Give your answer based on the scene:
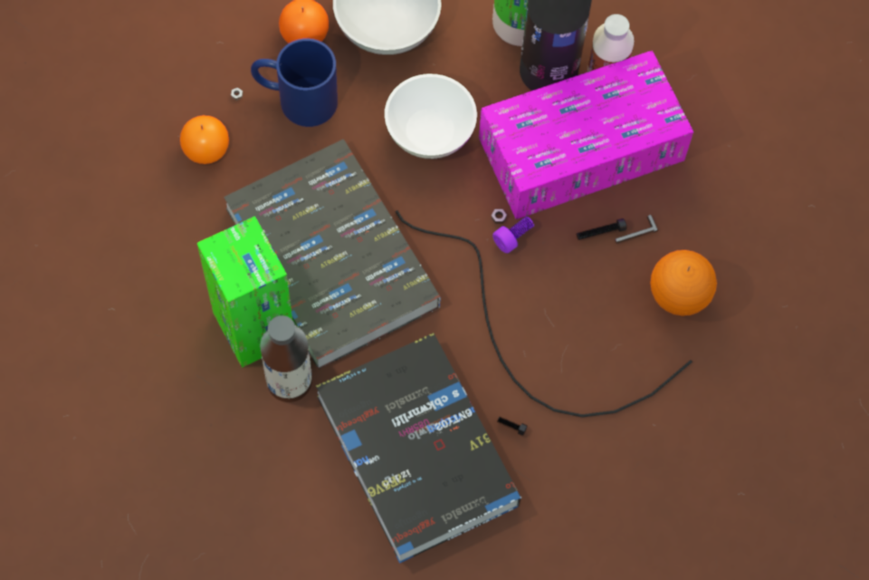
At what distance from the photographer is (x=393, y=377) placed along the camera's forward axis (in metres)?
2.130

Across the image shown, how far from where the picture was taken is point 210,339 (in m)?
2.183

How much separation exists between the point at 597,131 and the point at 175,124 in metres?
0.533

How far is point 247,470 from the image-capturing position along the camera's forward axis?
83.40 inches

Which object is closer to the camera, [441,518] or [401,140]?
[441,518]

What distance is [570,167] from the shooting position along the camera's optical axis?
2198 mm

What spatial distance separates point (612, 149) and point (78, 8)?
72.3 cm

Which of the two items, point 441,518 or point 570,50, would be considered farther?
point 570,50

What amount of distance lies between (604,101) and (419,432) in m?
0.476

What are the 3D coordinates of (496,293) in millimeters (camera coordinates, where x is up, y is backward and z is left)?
(-4, -2215, -76)

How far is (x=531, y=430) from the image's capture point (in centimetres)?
214.5

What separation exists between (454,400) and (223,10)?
0.625 metres

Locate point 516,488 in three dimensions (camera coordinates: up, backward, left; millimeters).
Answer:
(-227, -2080, -94)

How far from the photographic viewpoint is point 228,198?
87.45 inches

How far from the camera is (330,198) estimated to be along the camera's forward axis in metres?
2.224

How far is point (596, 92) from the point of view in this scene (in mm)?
2240
